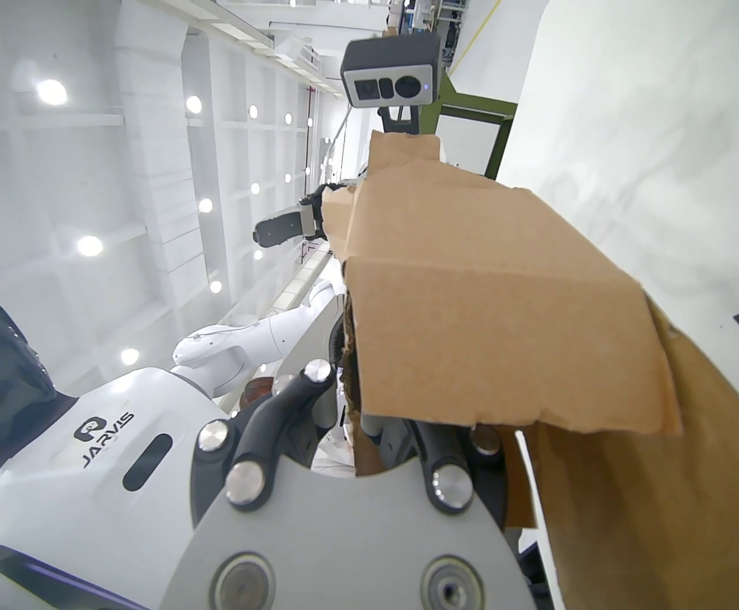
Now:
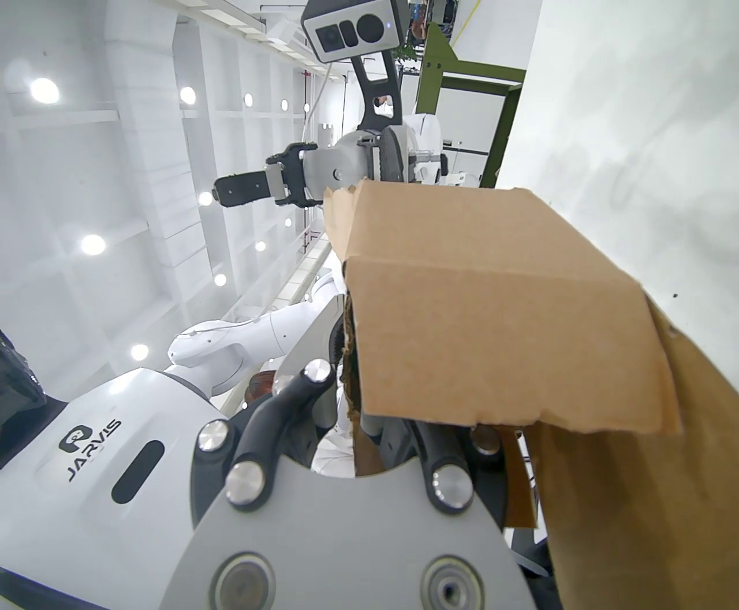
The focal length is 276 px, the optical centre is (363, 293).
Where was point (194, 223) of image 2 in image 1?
[193, 229]
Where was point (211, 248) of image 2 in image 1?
[208, 254]
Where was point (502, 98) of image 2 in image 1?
[497, 126]
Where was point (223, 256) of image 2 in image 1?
[220, 263]
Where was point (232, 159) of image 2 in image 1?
[235, 168]
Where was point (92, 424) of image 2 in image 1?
[106, 416]
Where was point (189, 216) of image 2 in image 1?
[188, 222]
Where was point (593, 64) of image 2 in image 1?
[574, 107]
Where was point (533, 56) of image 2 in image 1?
[525, 92]
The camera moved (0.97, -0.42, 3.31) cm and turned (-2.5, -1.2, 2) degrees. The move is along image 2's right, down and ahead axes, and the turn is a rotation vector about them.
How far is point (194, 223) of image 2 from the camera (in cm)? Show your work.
Match in image 1: (193, 229)
Lens distortion: small
With the camera's turn undone = (193, 229) rotated by (2.5, 1.2, -2) degrees = (197, 223)
Parallax in x = 197 - 194 = 3 px, too small to triangulate
Depth ≈ 418.8 cm
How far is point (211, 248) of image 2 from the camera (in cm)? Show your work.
Match in image 1: (208, 254)
Lens distortion: small
With the camera's turn undone = (208, 254) rotated by (2.5, 1.2, -2) degrees = (213, 247)
Parallax in x = 213 - 211 = 2 px, too small to triangulate
Depth ≈ 465.5 cm
